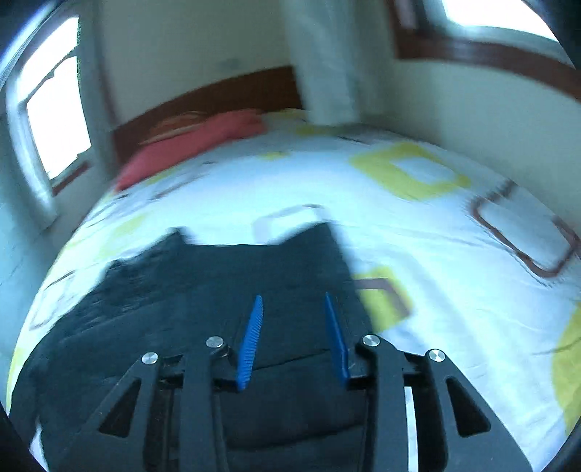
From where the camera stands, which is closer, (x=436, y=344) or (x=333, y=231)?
(x=436, y=344)

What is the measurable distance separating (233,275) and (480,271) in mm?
311

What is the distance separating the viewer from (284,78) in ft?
4.142

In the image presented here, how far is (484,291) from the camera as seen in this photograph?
182 mm

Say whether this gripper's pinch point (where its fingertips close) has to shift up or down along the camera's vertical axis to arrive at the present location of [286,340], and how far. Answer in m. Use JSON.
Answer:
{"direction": "down", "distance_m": 0.052}

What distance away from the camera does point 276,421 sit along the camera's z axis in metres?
0.136

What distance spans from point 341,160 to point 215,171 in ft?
1.360

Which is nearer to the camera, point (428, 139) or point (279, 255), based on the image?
point (279, 255)

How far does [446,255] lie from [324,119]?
1.697ft

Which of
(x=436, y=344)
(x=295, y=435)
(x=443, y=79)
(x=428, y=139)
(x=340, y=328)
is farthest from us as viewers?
(x=428, y=139)

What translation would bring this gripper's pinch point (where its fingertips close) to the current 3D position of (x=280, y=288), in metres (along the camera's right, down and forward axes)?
(-0.016, 0.012, 0.116)

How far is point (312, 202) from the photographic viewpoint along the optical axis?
0.394m

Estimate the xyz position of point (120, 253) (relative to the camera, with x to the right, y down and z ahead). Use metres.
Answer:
(-0.418, 0.022, 0.420)

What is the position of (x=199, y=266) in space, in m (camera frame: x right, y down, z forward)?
(-0.132, 0.030, 0.291)

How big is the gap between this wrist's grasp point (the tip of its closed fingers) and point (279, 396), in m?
0.092

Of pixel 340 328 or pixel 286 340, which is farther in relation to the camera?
pixel 286 340

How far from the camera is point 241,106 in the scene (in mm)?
1293

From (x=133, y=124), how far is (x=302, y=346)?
5.811ft

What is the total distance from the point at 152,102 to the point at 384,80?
4.997 ft

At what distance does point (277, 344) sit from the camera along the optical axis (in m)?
0.191

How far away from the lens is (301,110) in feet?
4.209

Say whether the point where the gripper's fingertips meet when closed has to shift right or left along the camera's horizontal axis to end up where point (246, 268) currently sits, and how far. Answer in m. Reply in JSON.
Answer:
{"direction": "left", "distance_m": 0.062}

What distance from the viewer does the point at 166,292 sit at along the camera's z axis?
266mm

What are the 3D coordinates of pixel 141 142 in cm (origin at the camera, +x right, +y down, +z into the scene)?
(-109.0, -72.6, 120.2)

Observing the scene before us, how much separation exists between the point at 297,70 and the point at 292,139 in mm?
290

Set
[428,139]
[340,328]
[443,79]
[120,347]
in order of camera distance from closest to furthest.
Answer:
[340,328], [120,347], [443,79], [428,139]

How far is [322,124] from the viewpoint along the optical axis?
0.586 meters
